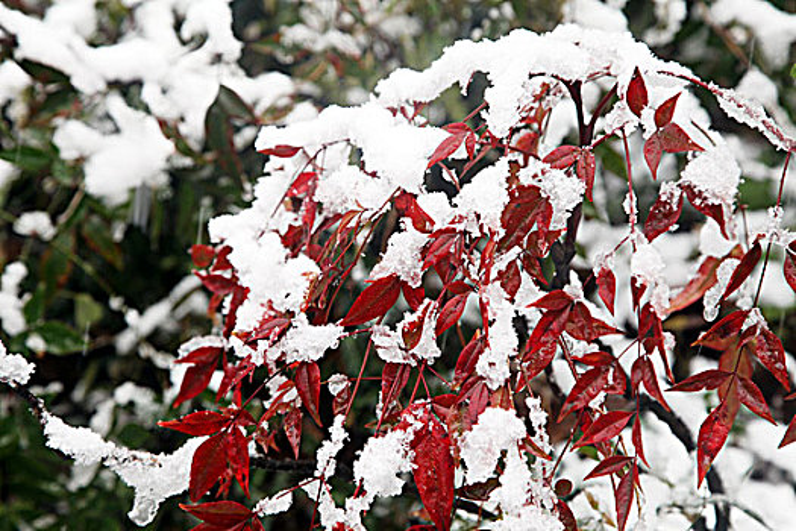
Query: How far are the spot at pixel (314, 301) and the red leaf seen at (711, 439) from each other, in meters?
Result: around 0.23 m
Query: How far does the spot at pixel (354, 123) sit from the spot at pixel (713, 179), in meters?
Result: around 0.21 m
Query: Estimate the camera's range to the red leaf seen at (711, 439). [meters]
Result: around 0.57 m
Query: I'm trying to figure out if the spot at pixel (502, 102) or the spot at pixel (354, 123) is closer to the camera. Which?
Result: the spot at pixel (502, 102)
